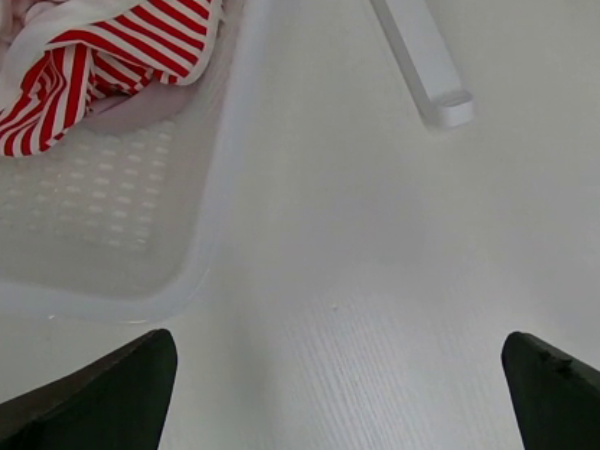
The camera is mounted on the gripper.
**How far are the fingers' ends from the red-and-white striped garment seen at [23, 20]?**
22.7 centimetres

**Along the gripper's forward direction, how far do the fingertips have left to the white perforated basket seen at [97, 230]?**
16.4 centimetres

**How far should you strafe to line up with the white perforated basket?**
Left by 15.8 centimetres

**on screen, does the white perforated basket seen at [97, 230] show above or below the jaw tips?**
Above

